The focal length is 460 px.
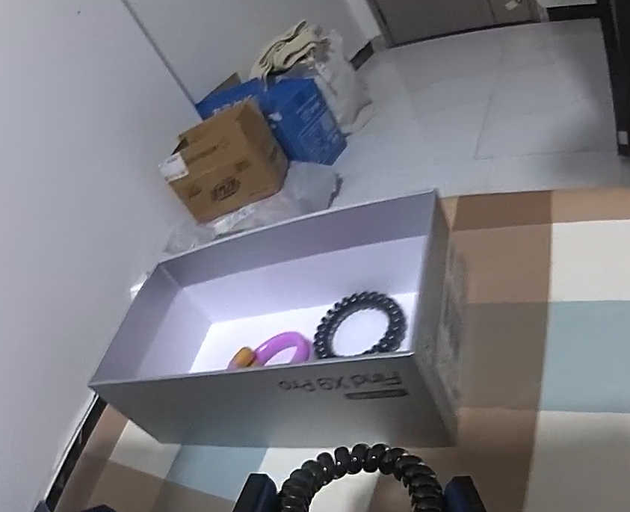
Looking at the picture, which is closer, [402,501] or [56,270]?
[402,501]

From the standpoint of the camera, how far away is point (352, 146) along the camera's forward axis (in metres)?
1.514

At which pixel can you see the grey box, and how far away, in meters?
(276, 392), 0.172 meters

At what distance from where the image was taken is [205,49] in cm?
141.3

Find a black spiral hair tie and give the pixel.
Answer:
(362, 511)

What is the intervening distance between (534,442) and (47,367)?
3.440ft

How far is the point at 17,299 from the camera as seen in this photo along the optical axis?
0.876 meters

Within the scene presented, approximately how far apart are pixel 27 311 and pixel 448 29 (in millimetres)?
2300

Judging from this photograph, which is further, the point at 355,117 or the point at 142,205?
the point at 355,117

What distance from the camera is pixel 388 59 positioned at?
7.294 feet

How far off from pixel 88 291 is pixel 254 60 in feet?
3.433

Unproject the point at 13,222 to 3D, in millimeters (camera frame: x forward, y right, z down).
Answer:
(884, -677, -118)

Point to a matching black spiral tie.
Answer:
[362, 324]

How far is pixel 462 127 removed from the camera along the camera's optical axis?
1315 mm

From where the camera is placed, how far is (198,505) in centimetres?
20.5

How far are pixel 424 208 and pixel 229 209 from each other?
3.411 ft

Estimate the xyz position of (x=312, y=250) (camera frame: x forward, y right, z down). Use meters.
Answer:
(0.250, -0.001, -0.003)

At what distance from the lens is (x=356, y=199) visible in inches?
48.75

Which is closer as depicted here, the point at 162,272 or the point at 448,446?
the point at 448,446

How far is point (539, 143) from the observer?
1.083 m
